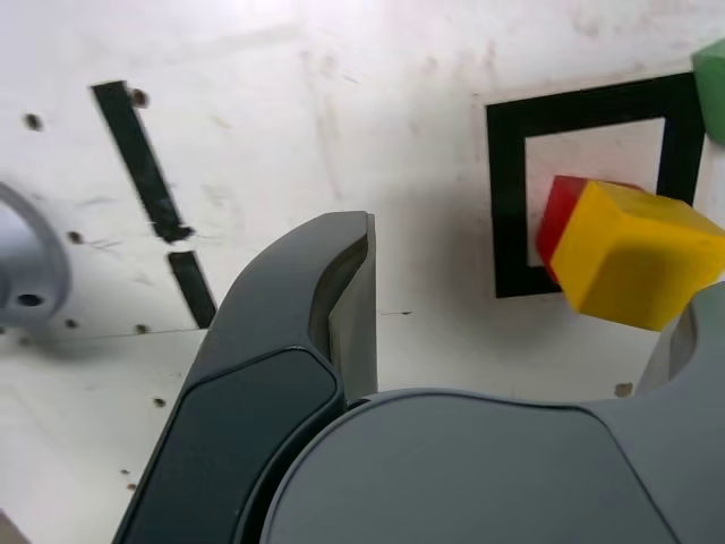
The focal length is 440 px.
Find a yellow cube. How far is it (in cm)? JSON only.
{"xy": [634, 255], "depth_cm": 14.8}
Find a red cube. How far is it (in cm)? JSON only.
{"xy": [559, 215], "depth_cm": 20.5}
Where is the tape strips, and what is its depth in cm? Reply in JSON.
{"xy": [136, 158], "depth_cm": 23.4}
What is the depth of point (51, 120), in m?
0.23
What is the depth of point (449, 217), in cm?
23.1
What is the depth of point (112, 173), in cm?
24.0
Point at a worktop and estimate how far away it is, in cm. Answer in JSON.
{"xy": [339, 115], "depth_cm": 21.2}
